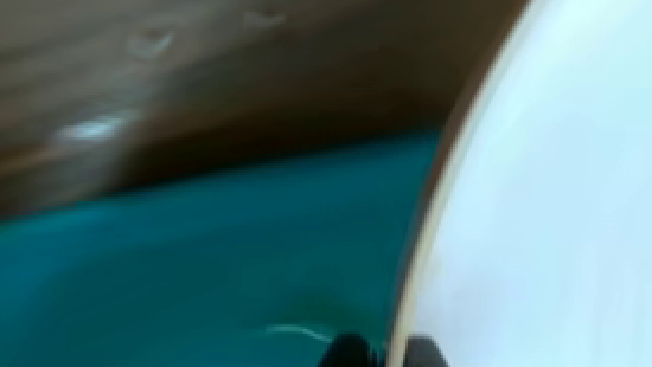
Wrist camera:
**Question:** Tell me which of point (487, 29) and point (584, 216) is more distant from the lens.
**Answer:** point (487, 29)

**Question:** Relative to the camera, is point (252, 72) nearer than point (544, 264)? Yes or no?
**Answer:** no

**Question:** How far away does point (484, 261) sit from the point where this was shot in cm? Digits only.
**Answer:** 10.2

